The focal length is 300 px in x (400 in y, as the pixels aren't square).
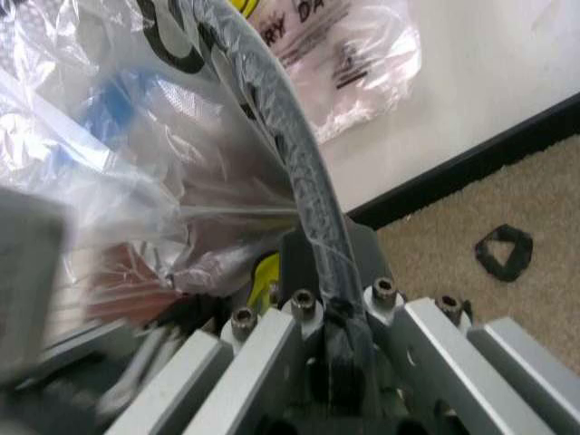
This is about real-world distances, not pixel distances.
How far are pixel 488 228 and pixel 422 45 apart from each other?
8.48 inches

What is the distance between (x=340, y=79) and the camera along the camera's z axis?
334mm

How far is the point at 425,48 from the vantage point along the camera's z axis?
0.37 m

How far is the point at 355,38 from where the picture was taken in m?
0.31

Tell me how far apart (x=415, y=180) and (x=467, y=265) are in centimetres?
11.8

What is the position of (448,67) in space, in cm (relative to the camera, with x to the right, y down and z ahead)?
(20.7, -14.7, 37.6)

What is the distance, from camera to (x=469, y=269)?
1.322 ft

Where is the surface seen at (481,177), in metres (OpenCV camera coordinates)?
(0.302, -0.050, 0.454)

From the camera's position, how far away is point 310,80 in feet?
1.12

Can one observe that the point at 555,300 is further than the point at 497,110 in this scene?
No

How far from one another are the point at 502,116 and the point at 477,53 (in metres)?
0.09

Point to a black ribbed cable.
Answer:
(290, 154)

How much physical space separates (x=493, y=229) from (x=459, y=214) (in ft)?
0.16

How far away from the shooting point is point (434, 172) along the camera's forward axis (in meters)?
0.45

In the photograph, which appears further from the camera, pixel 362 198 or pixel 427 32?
pixel 362 198

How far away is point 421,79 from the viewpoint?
38.5 cm

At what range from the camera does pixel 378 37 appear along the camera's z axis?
304mm

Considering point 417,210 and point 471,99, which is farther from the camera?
point 417,210
